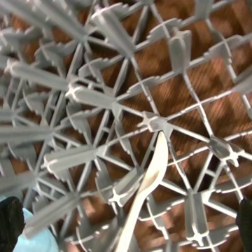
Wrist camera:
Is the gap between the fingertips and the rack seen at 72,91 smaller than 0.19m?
Yes
